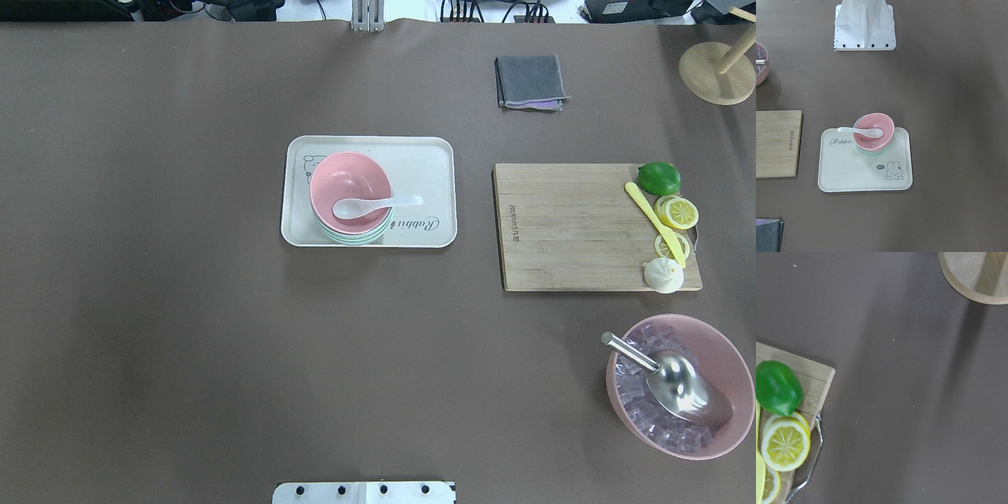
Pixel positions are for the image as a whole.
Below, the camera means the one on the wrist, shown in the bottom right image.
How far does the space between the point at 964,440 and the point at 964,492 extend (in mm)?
62

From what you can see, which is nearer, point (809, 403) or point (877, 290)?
point (809, 403)

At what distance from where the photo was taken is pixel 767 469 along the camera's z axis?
294 millimetres

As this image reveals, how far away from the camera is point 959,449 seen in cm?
30.4

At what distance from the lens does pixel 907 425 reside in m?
0.311

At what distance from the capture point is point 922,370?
0.318 m

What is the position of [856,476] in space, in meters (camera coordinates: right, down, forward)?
(-0.032, 0.126, 0.308)

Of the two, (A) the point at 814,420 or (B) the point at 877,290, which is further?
(B) the point at 877,290

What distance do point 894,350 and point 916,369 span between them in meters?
0.037

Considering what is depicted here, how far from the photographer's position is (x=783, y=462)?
0.284 m

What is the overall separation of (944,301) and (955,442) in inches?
7.30

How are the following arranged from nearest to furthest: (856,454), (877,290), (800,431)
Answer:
(800,431), (856,454), (877,290)

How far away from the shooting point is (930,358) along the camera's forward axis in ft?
1.047

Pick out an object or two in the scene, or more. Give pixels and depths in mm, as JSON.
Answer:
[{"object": "lime", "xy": [776, 387], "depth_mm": 266}]

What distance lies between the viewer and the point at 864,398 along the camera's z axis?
31.8 centimetres

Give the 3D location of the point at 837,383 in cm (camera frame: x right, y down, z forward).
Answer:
(-6.0, 0.8, 32.3)

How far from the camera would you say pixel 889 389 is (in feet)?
1.043

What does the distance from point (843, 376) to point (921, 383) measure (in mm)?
103
